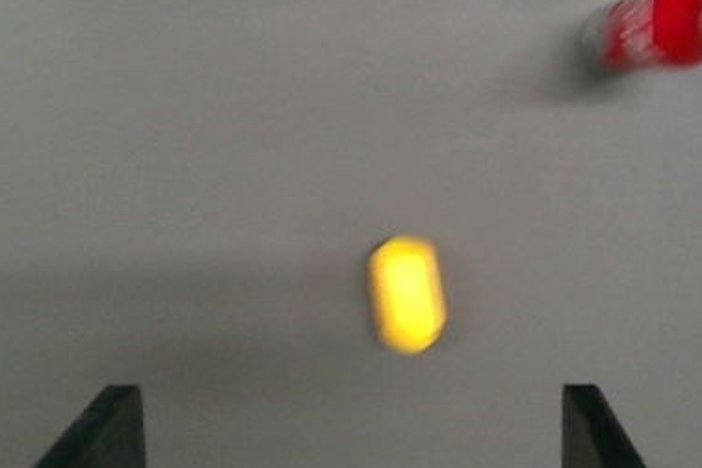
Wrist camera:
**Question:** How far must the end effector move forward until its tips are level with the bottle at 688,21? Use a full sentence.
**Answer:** Measured along the approach axis, the fingertips are short of the bottle at 688,21 by 24.2 centimeters.

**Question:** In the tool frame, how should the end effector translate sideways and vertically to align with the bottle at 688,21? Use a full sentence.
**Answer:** The in-plane displacement from the gripper axis to the bottle at 688,21 amounts to 16.9 centimeters to the right and 9.4 centimeters up.

